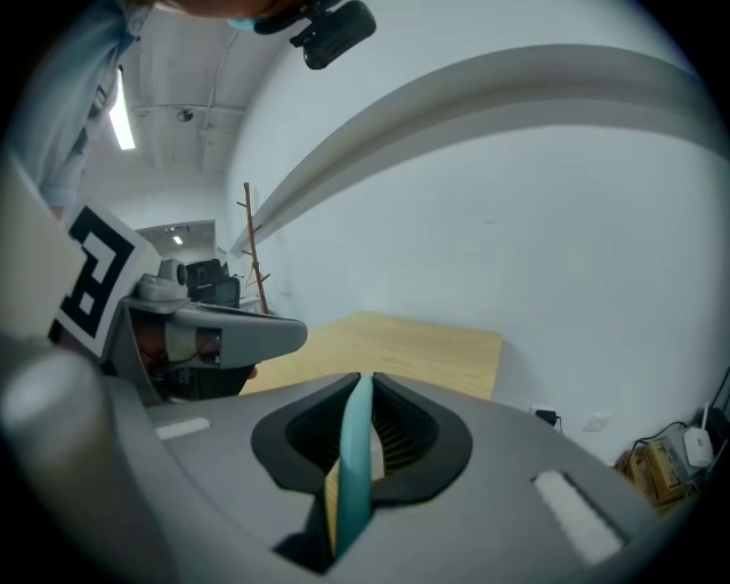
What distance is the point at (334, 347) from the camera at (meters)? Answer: 0.487 m
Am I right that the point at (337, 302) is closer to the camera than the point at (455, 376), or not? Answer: no
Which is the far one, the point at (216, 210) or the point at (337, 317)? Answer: the point at (216, 210)
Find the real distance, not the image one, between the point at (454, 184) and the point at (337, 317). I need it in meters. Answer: 0.839 m
